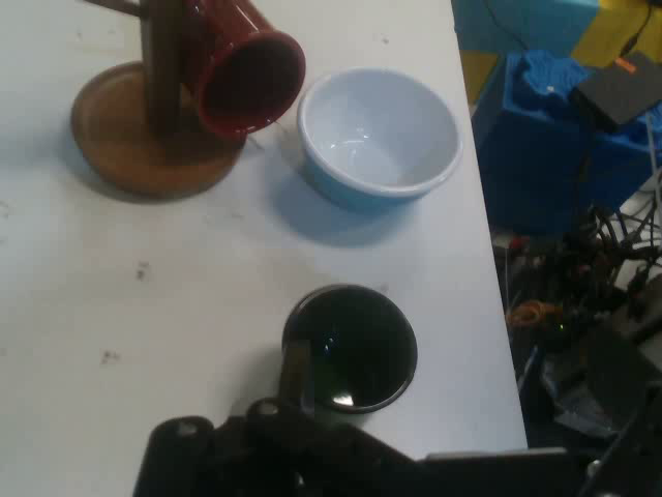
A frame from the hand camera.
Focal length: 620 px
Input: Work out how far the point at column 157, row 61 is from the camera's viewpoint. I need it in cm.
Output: Approximately 48.2 cm
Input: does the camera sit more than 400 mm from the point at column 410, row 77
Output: Yes
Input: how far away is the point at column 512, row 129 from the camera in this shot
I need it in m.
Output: Approximately 1.005 m
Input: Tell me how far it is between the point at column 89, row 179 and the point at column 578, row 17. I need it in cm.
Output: Approximately 101.6 cm
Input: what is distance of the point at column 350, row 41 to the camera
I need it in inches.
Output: Approximately 27.1 in
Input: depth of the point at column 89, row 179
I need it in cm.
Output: Approximately 52.6 cm
